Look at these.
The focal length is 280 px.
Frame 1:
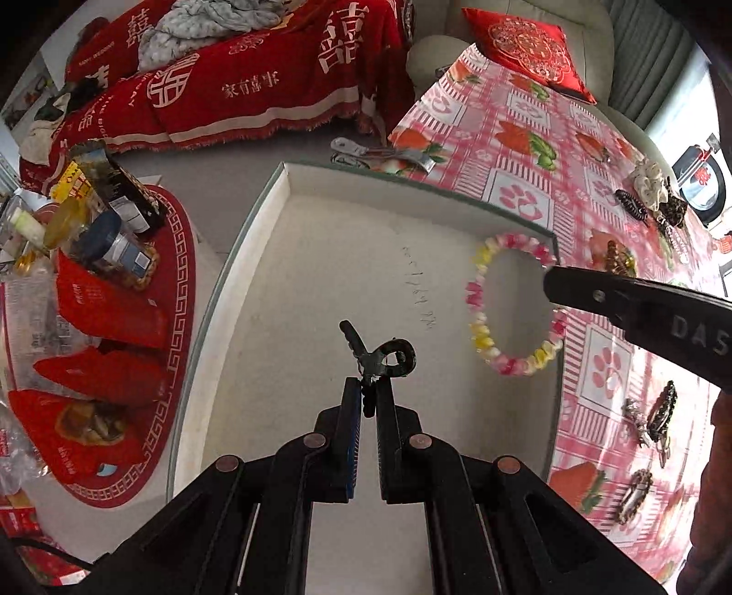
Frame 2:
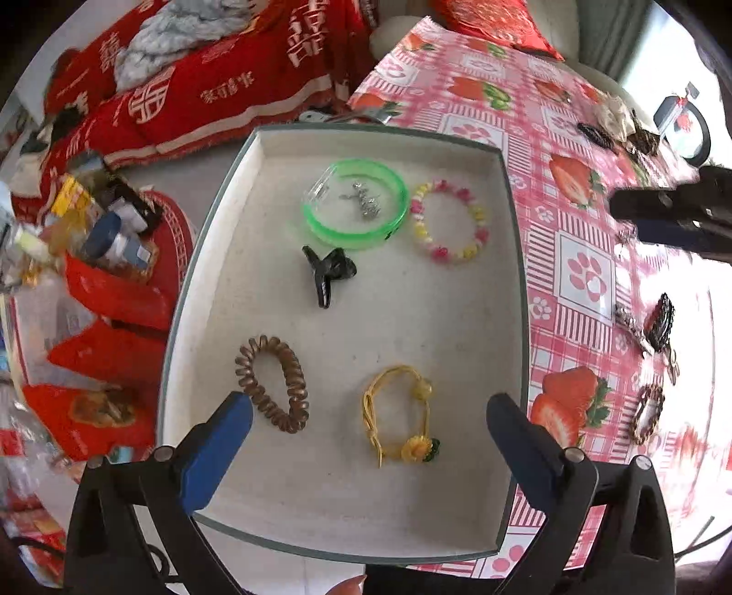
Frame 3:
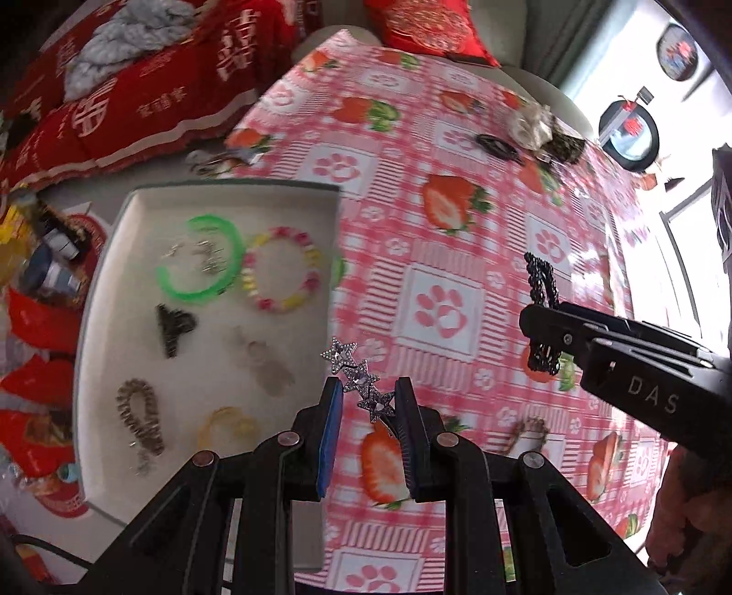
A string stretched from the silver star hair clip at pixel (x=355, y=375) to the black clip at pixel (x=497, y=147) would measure 35.6cm.
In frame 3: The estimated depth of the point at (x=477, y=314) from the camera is 23.4cm.
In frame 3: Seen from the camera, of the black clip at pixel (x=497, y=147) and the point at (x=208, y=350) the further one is the black clip at pixel (x=497, y=147).
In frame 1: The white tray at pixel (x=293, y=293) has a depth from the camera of 17.8cm.
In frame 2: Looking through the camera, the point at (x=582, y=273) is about 18.9cm away.
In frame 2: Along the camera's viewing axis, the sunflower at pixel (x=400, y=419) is 15.9cm out.
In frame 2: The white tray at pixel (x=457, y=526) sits 13.5cm from the camera.
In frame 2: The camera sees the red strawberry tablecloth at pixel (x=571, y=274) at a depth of 19.0cm.
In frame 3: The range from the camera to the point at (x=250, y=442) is 17.2cm.
